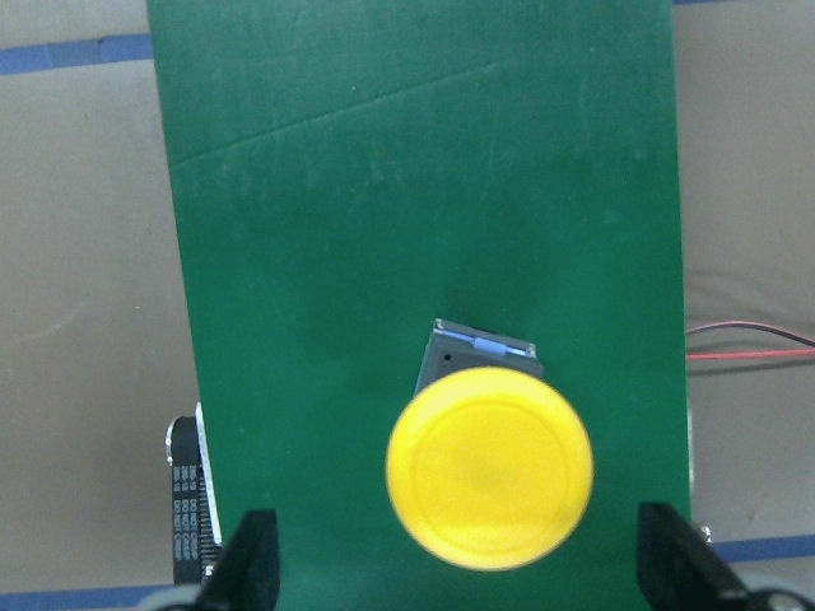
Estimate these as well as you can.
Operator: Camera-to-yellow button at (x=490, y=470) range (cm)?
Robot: 13.2 cm.
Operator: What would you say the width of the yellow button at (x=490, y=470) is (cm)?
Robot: 4.8 cm.
